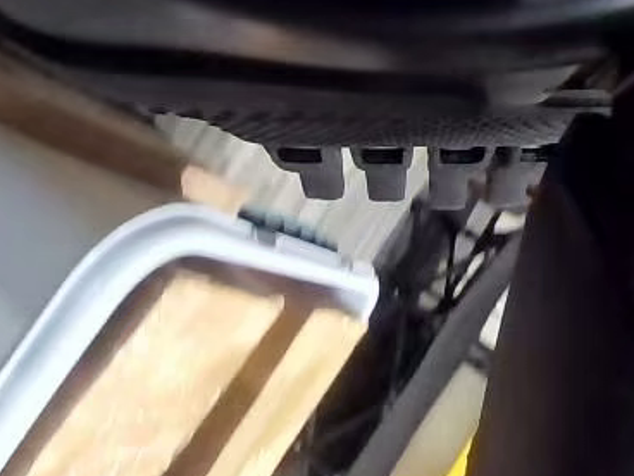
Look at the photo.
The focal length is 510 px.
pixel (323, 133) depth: 8.3cm
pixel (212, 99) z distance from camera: 6.7cm
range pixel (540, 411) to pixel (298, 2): 4.9cm
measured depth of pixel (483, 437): 6.7cm
